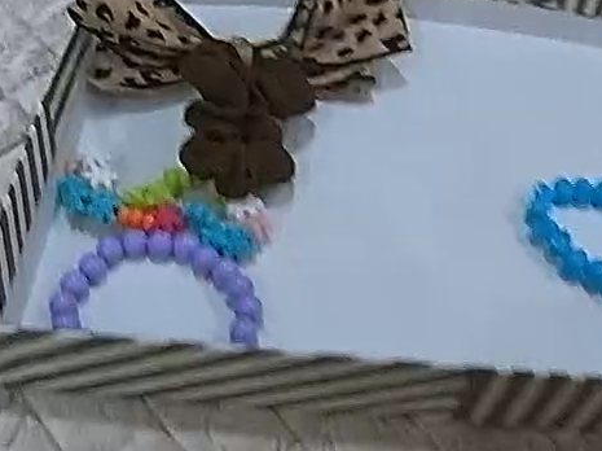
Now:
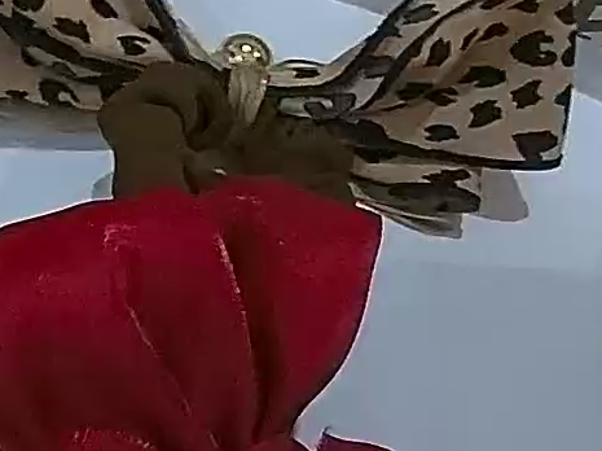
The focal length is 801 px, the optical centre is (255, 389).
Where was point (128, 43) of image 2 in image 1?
[182, 39]
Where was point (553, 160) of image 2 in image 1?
[406, 46]
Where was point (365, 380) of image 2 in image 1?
[333, 158]
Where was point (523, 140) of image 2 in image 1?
[387, 42]
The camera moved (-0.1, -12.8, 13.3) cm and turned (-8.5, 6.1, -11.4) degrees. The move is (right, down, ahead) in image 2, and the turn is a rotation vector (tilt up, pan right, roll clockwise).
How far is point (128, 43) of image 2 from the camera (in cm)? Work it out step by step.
Match in image 1: (182, 39)
Lens distortion: too large to triangulate
Depth by eye ≈ 14.3 cm
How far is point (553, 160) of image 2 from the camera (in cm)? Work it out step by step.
Match in image 1: (406, 46)
Lens distortion: too large to triangulate
Depth by eye ≈ 16.4 cm
